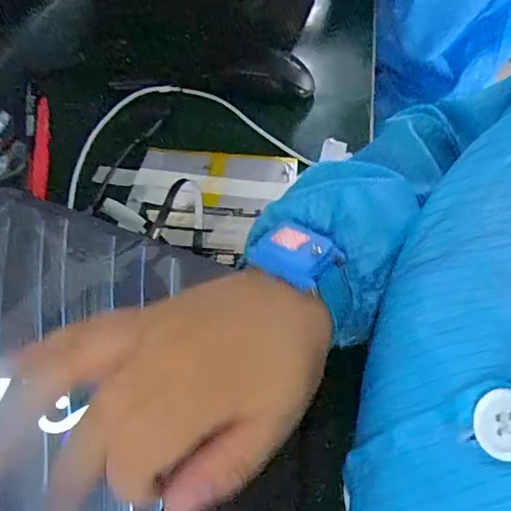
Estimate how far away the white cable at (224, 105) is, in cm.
47.6
